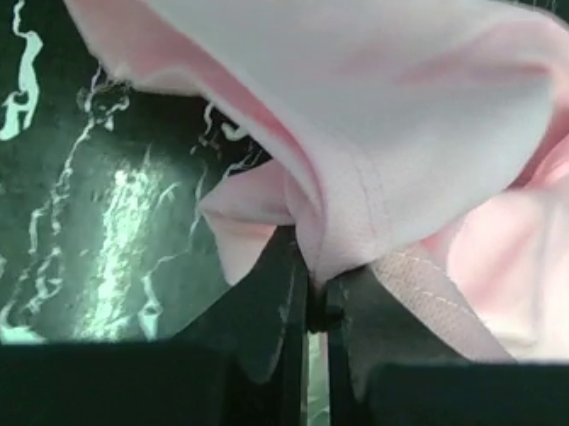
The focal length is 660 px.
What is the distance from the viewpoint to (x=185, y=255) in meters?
0.37

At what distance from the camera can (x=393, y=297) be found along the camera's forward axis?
10.3 cm

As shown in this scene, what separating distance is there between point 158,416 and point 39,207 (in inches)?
12.59

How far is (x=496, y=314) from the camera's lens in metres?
0.46

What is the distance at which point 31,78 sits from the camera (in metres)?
0.32

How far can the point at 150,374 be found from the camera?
0.04 m

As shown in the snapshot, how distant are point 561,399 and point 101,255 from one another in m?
0.33

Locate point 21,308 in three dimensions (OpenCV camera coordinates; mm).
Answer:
(-130, 46, 343)

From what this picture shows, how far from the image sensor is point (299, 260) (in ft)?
0.40

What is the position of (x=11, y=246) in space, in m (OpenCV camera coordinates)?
(-0.132, 0.016, 0.333)

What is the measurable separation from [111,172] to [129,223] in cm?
2.9

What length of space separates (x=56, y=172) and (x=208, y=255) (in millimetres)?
92

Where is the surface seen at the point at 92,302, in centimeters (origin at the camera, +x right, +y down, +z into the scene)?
(-9.9, 4.6, 35.5)

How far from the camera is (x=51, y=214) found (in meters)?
0.34

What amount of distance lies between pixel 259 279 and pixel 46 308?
0.27m

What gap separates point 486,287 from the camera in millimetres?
455

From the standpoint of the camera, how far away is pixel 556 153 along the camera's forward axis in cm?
45.2
